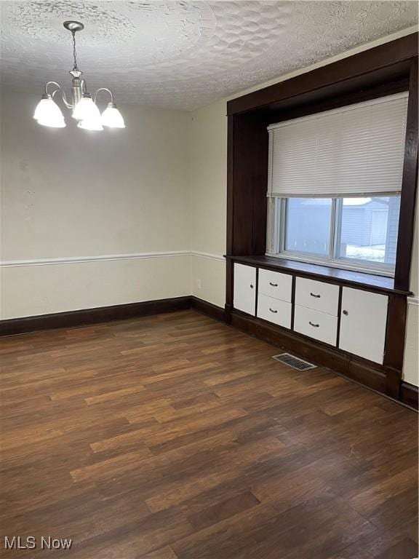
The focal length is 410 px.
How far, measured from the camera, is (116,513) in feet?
6.17

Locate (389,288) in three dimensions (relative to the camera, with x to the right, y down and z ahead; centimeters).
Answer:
(130, 7, 294)

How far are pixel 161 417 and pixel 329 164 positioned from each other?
2673 mm

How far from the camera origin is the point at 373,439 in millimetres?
2463

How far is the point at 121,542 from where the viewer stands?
172 cm

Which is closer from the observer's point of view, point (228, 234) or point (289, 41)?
point (289, 41)

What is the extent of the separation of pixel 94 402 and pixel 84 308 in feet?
6.67

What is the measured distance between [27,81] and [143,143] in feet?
4.64

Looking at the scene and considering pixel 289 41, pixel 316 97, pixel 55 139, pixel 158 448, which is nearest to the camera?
pixel 158 448

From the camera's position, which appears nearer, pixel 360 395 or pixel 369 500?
pixel 369 500

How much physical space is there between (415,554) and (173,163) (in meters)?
4.49

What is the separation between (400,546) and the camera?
171 centimetres

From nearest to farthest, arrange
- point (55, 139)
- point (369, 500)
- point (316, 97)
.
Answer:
point (369, 500)
point (316, 97)
point (55, 139)

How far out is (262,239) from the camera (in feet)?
15.5

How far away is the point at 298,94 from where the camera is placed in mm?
3510

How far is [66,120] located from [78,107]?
220 centimetres

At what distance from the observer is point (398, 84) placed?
10.1 ft

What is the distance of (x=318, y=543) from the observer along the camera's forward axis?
1.72 m

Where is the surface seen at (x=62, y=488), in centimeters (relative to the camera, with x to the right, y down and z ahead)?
(-74, 105, 204)

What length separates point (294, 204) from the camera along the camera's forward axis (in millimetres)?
4402

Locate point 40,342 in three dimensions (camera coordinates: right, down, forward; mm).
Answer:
(-1725, 642, 4145)

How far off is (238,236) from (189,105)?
1.65 m

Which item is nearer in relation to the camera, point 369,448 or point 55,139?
point 369,448
